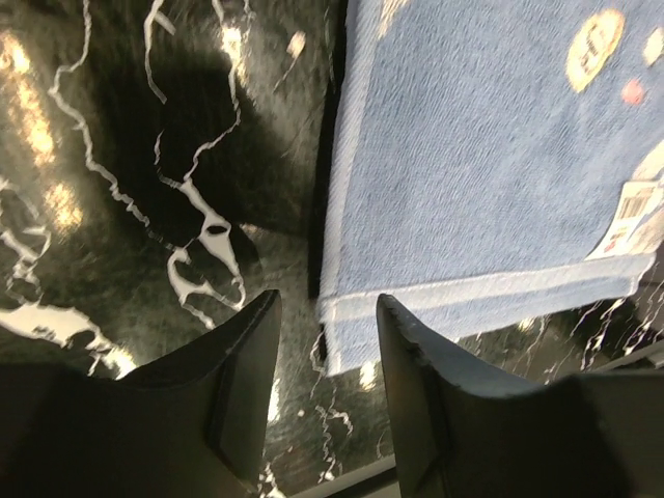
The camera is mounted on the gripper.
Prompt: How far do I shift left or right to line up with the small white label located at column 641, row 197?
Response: 0.179 m to the right, roughly.

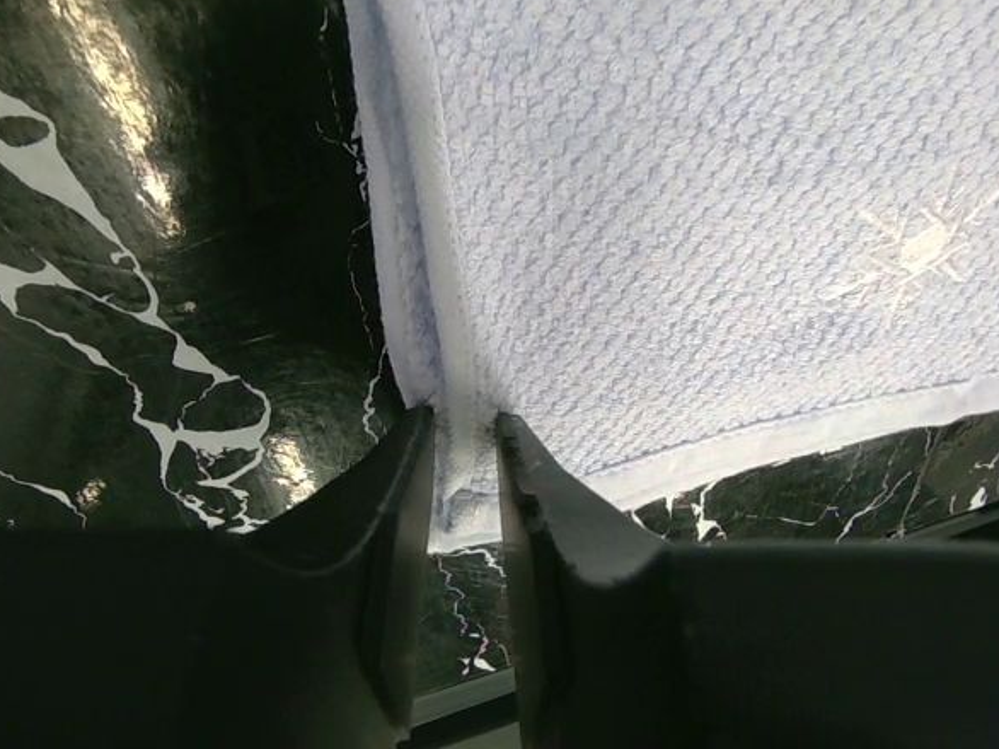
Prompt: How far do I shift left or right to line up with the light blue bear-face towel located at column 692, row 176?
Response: 0.043 m to the right, roughly.

